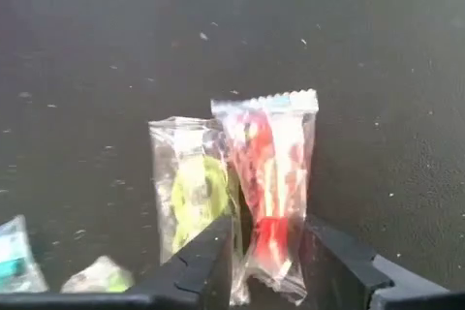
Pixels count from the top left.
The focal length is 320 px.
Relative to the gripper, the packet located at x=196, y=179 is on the left.
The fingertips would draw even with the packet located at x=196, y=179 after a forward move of 0.6cm.
